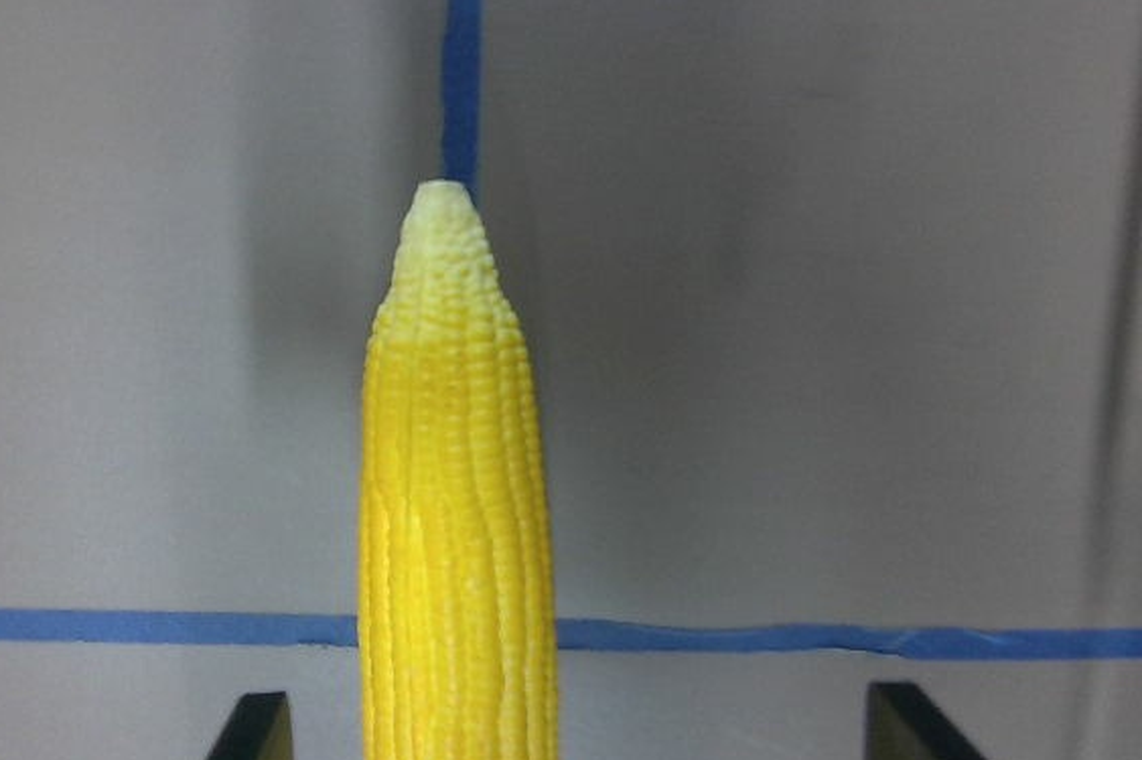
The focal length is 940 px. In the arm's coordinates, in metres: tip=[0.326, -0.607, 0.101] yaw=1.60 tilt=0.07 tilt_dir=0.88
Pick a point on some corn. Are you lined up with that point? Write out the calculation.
Corn: at (455, 584)
Where the gripper would land: (537, 563)
Offset right in the image ≈ -0.020 m
Offset up in the image ≈ -0.002 m
Image right, in the arm's axes = (cos(yaw), sin(yaw)) = (cos(1.60), sin(1.60)) = (-0.029, 1.000)
Image up, in the arm's axes = (-sin(yaw), cos(yaw)) = (-1.000, -0.029)
Move = offset right × image right + offset up × image up = -0.020 × (-0.029, 1.000) + (-0.002) × (-1.000, -0.029) = (0.003, -0.020) m
Target = tip + move = (0.326, -0.607) + (0.003, -0.020) = (0.329, -0.627) m
Length of the move = √(0.003² + (-0.020)²) = 0.02022 m
Lined up (within 0.02 m)? 0.02022 ≥ 0.02, so no
